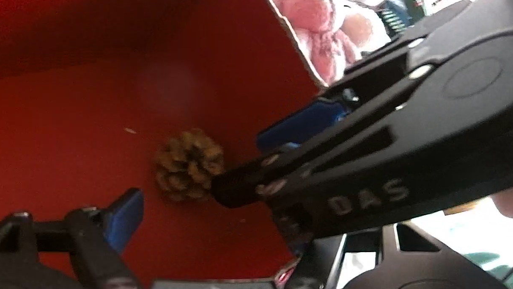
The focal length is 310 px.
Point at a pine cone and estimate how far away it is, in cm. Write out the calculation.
Position in the image: (189, 159)
Opposite edges: (165, 192), (211, 139)
Size in pixels = sqrt((211 - 165)^2 + (192 - 139)^2) = 70 px
Actual size: about 5.0 cm
Depth = focal length * actual size / size in pixels = 310 * 5.0 / 70 = 22.1 cm
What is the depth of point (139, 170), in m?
0.219
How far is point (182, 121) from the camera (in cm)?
25.2
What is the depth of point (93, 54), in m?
0.229
